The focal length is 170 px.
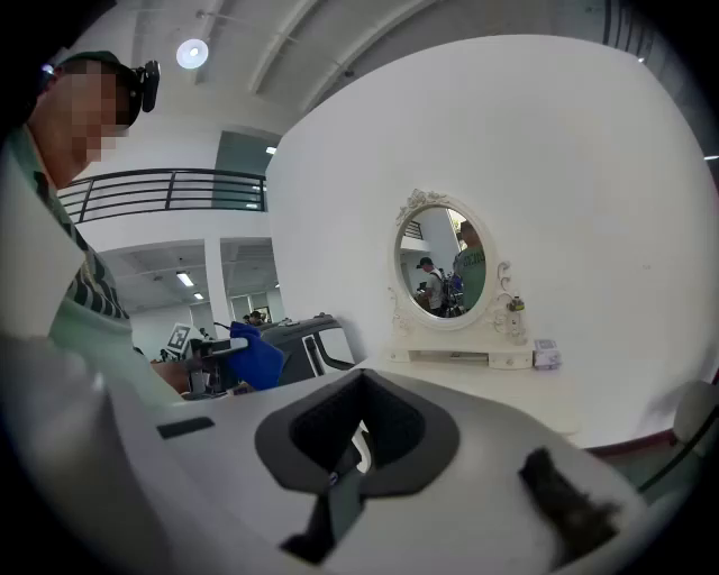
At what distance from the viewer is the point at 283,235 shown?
80.16 inches

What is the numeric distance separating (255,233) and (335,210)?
1.714 metres

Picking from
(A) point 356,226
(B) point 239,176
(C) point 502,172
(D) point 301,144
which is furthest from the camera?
(B) point 239,176

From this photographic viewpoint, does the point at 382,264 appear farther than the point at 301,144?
No

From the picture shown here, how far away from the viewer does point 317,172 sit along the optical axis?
4.610ft

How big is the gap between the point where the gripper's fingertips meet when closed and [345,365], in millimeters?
1115

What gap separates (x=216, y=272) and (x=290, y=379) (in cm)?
194.5

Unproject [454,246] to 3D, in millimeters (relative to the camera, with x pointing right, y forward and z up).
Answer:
(453, 765, 200)

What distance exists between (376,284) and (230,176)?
329.2 centimetres

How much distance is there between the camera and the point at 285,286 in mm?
2150

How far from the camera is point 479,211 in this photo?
2.049 ft

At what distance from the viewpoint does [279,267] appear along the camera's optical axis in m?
2.241

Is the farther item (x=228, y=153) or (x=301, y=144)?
(x=228, y=153)

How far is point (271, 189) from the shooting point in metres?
2.252

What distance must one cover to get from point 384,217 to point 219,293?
7.208 feet

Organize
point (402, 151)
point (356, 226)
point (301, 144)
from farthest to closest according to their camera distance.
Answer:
point (301, 144), point (356, 226), point (402, 151)

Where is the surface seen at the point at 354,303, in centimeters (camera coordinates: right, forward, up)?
(-5.8, 126.1, -12.6)

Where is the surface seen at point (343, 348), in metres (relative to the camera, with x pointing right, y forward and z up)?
(-0.132, 1.135, -0.429)

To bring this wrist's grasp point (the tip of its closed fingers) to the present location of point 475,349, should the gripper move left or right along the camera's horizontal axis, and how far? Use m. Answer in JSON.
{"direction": "right", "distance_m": 0.489}

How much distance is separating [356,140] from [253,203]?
227.0 centimetres

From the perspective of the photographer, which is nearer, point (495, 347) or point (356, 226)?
point (495, 347)

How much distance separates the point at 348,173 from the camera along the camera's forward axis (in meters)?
1.135

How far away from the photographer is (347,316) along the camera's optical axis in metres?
1.338

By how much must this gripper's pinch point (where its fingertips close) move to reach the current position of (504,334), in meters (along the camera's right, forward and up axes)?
(0.625, 0.490, -0.151)

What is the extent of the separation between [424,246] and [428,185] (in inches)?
12.57

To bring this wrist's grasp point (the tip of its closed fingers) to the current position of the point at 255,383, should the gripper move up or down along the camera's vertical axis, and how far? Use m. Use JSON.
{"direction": "down", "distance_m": 0.127}

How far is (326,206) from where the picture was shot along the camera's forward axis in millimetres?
1363
